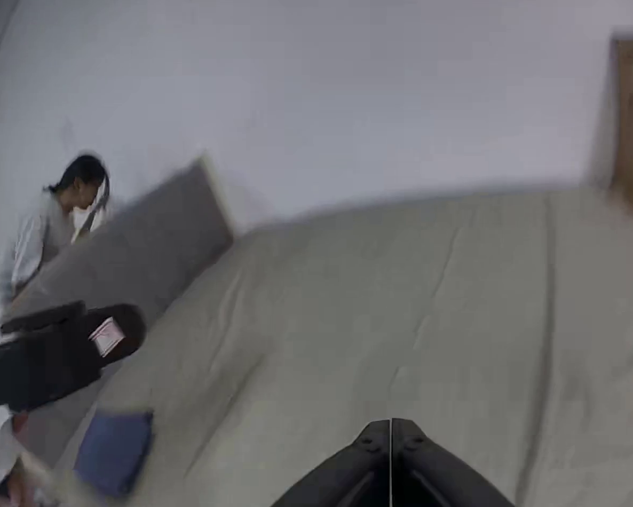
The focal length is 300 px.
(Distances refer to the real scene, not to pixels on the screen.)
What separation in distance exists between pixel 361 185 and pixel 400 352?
75.4 cm

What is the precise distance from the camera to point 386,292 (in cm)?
60.0

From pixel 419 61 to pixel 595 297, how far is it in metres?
0.815

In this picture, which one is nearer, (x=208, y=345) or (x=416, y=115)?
(x=208, y=345)

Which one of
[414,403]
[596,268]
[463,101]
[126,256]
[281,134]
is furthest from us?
[281,134]

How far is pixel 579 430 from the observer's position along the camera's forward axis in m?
0.217

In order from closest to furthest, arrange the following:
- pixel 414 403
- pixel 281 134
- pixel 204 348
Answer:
pixel 414 403, pixel 204 348, pixel 281 134

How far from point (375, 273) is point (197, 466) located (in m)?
0.529

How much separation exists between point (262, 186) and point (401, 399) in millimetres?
1050

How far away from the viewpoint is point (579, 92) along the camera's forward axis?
2.002 ft

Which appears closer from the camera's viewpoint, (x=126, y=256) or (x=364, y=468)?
(x=364, y=468)

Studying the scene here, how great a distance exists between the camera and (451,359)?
39.8 cm

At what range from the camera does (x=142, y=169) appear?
1435 millimetres

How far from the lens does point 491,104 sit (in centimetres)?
76.7

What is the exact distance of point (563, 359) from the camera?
0.308 meters

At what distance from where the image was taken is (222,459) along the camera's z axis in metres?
0.392

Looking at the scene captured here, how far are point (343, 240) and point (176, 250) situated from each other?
617 millimetres

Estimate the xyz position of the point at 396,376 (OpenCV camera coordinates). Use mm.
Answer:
(115, 183, 414)

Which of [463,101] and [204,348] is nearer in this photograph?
[204,348]

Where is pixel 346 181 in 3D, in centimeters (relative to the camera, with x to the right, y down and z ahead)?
(10.3, -26.5, 109.9)

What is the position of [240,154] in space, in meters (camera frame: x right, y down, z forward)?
(-0.320, -0.402, 1.201)

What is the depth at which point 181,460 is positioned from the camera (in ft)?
1.358

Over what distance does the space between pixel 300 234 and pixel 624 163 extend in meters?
1.121
